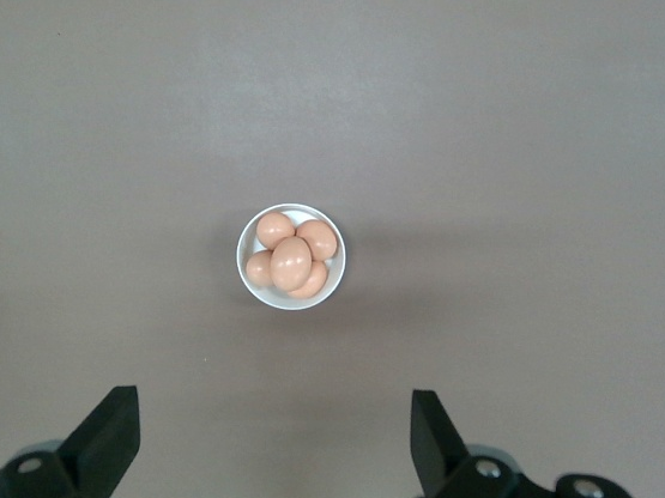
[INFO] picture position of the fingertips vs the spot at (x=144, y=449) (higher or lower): Higher
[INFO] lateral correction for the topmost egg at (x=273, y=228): Left
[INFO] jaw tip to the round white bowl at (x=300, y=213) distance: 15 inches
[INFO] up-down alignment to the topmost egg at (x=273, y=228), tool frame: Up 1 inch
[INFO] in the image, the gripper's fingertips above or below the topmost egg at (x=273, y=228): Below
